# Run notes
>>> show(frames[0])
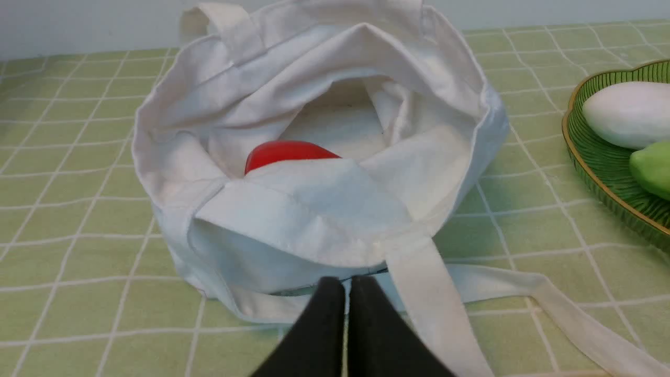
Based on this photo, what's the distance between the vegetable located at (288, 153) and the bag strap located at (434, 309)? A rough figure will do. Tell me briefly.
Around 13 centimetres, point to point.
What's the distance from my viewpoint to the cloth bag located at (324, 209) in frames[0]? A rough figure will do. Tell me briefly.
Around 25 centimetres.
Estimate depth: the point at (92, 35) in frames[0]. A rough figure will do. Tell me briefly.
Maybe 52 centimetres.
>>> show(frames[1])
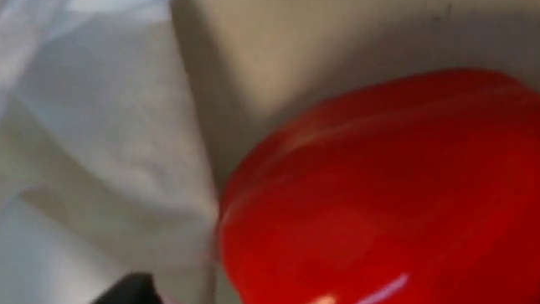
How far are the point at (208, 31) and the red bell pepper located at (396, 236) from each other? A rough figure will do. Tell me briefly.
8 centimetres or so.
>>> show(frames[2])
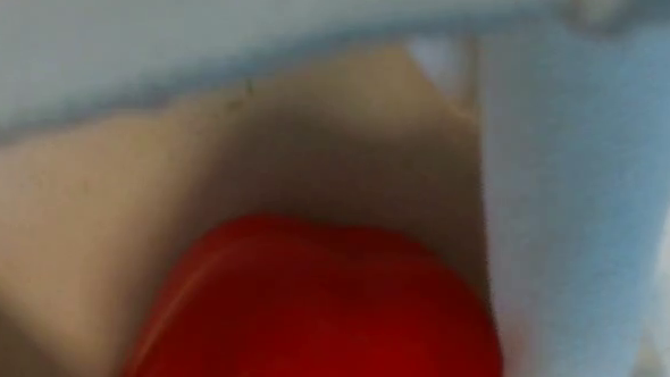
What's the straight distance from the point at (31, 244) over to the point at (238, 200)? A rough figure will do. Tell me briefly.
Somewhere around 4 centimetres.
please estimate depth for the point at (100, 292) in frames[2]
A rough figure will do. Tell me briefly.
It's 18 centimetres away.
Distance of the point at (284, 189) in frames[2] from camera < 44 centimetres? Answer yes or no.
Yes
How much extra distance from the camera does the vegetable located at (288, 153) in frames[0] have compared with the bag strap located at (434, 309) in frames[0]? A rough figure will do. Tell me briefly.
The vegetable located at (288, 153) in frames[0] is 7 centimetres farther back.
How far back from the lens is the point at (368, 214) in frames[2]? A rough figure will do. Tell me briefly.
Roughly 18 centimetres.
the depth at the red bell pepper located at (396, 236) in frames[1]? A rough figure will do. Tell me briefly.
Estimated at 15 centimetres.
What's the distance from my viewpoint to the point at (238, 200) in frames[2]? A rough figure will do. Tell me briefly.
It's 18 centimetres away.
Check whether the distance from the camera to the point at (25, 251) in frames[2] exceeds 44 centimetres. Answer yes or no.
No
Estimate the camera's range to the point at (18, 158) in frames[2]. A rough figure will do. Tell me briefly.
17 centimetres from the camera.
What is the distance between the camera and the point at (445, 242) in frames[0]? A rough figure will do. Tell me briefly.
Estimated at 31 centimetres.
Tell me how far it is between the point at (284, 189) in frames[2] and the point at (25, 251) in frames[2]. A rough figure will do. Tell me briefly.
5 centimetres or so.
